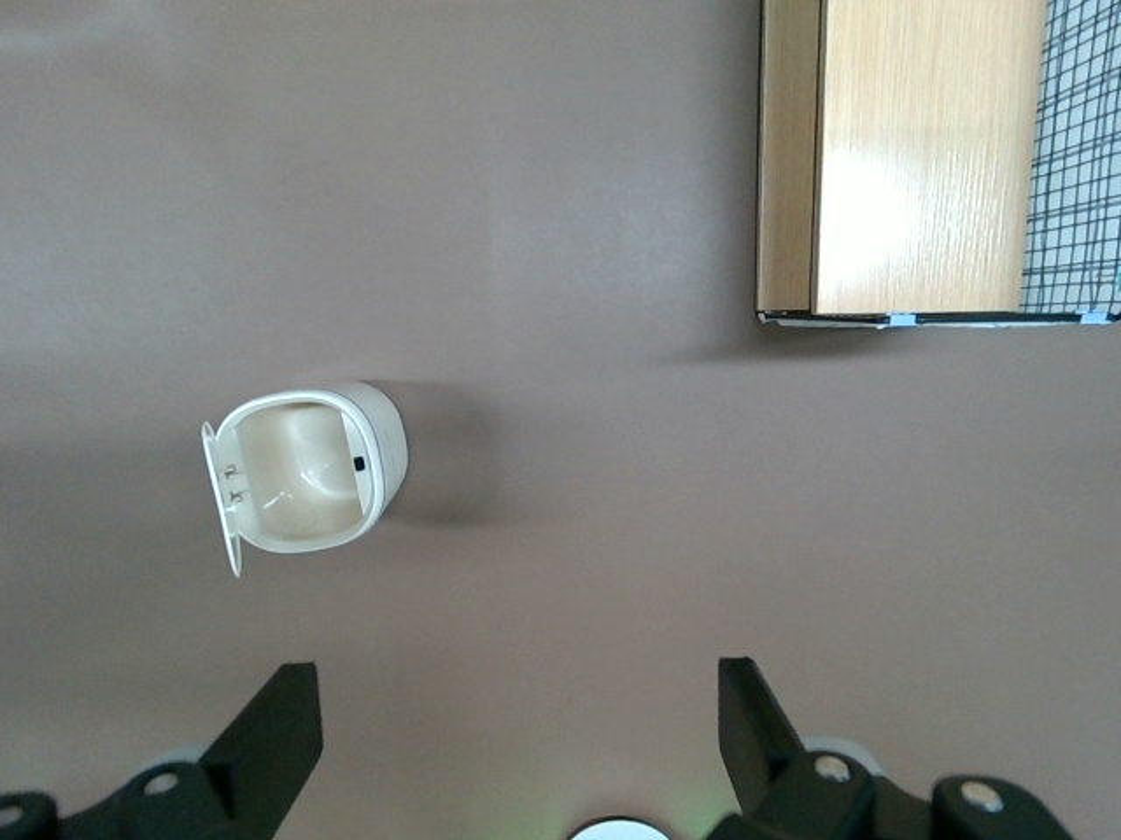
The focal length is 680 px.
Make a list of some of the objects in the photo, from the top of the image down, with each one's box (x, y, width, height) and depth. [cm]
light wooden box: [757, 0, 289, 324], 48.6 cm
white plastic container: [201, 382, 207, 196], 63.3 cm

